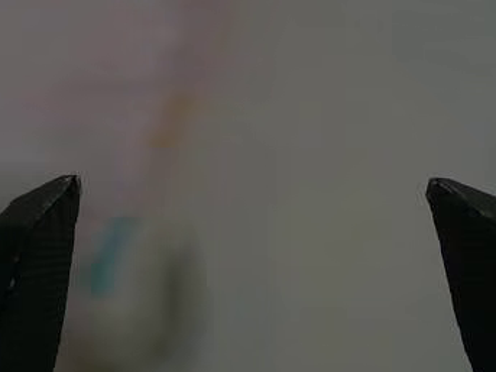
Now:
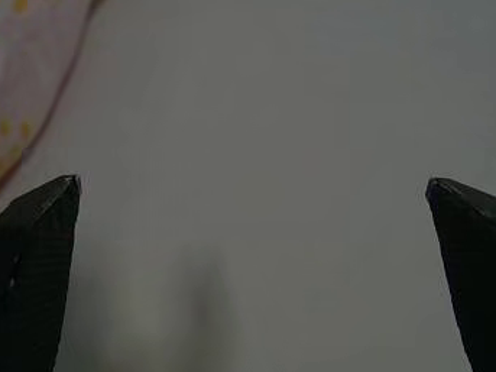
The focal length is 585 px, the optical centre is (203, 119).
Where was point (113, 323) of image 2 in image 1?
[263, 296]
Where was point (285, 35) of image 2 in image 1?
[398, 5]
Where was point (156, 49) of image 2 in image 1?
[273, 18]
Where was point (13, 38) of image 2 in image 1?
[192, 3]
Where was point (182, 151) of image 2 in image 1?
[311, 122]
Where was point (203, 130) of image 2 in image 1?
[328, 102]
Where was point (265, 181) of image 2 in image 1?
[396, 154]
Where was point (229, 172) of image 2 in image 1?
[359, 145]
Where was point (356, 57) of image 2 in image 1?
[470, 29]
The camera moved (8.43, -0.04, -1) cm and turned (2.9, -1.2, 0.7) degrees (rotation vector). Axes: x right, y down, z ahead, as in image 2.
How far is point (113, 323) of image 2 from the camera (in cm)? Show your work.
In image 1: (263, 296)
Lens distortion: small
Corrected for the turn = (263, 296) rotated by (-2.9, 1.2, -0.7) degrees = (279, 328)
Disparity in x = 279 - 113 = 166 px
Pixels from centre = 279 - 203 = 76 px
Depth = (focal length * move right - pixels from centre * move ahead) / disparity = (585 * 8.43 - 76 * (-1)) / 166 = (4931.55 - (-76)) / 166 = 5007.55 / 166 = 30.2 cm
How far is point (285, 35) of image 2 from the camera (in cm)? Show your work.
In image 1: (398, 5)
Lens distortion: small
Corrected for the turn = (398, 5) rotated by (-2.9, 1.2, -0.7) degrees = (409, 32)
Disparity in x = 409 - 285 = 124 px
Pixels from centre = 409 - 203 = 206 px
Depth = (focal length * move right - pixels from centre * move ahead) / disparity = (585 * 8.43 - 206 * (-1)) / 124 = (4931.55 - (-206)) / 124 = 5137.55 / 124 = 41.4 cm
